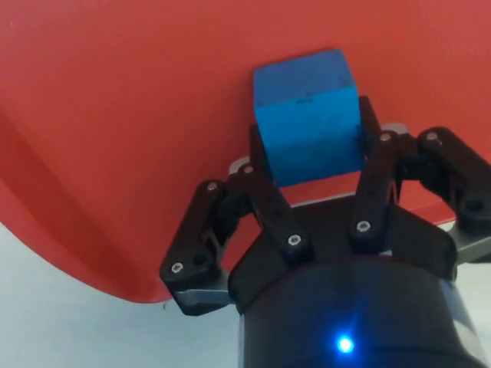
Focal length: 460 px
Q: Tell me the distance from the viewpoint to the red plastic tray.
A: Approximately 0.280 meters
